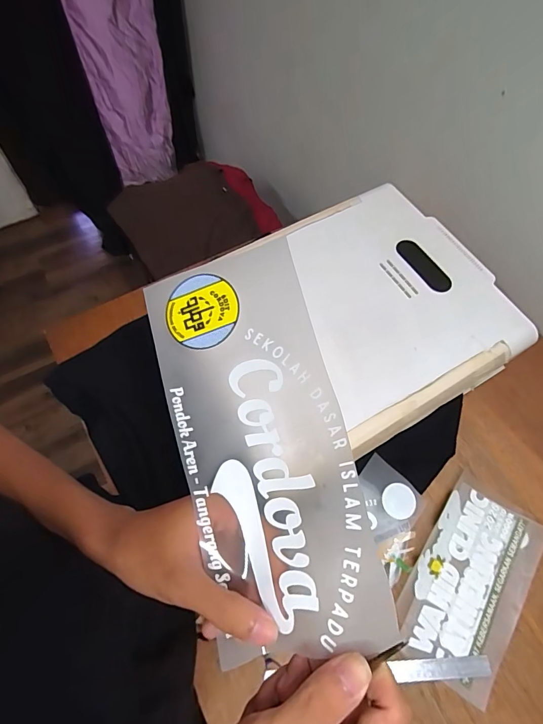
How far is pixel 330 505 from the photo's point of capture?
22.1 cm

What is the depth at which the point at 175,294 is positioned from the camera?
0.277m

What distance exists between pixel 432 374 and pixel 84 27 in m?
1.944

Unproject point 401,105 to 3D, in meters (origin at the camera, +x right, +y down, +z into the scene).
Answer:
(0.485, -0.956, 1.440)

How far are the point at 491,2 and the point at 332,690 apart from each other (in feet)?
4.632

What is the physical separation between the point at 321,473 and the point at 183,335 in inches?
5.18

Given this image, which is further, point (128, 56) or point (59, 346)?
point (128, 56)

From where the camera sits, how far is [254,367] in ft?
0.847

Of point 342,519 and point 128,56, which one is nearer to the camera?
point 342,519

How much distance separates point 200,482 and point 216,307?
4.65 inches

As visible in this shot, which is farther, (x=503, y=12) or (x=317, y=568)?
(x=503, y=12)

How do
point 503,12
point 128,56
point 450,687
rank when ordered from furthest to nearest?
point 128,56 → point 503,12 → point 450,687

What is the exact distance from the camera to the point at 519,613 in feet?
1.937

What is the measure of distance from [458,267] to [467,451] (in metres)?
0.333

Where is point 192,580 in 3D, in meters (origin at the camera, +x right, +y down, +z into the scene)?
(-0.047, 0.131, 0.231)

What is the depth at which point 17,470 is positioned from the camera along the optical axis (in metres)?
0.316

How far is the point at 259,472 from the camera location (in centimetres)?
24.5

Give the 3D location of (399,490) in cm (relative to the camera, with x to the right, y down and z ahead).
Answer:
(20.6, 20.6, 61.9)

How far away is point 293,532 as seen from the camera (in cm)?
22.9

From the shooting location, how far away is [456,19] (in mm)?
1039

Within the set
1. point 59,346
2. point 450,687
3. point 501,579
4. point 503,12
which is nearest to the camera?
point 450,687

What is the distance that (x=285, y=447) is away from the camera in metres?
0.242

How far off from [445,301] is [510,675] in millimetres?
572
